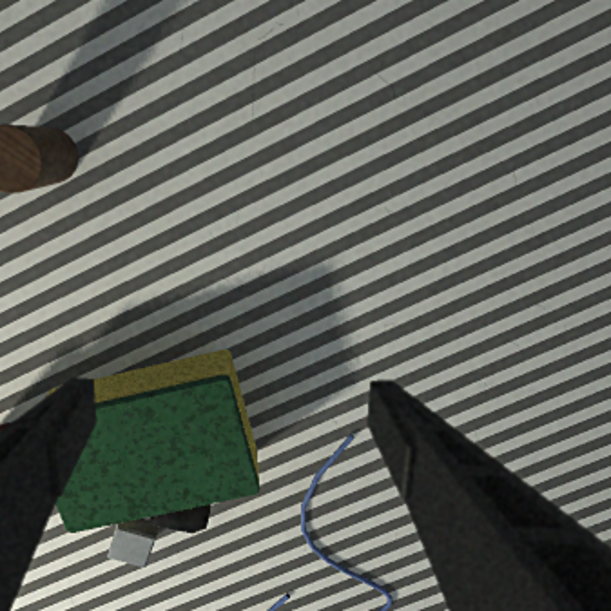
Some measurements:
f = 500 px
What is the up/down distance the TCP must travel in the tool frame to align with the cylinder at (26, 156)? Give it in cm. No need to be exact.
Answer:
I'd say 6 centimetres up.
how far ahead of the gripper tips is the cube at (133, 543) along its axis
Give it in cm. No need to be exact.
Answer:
12 centimetres more.
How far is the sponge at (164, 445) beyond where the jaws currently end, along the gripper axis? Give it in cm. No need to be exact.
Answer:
Looks like 10 centimetres.
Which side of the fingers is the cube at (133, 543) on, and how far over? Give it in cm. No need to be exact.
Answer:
6 centimetres to the left to line up with the cube at (133, 543).
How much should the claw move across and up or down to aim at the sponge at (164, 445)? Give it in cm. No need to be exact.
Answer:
That's 3 centimetres to the left and 8 centimetres down.
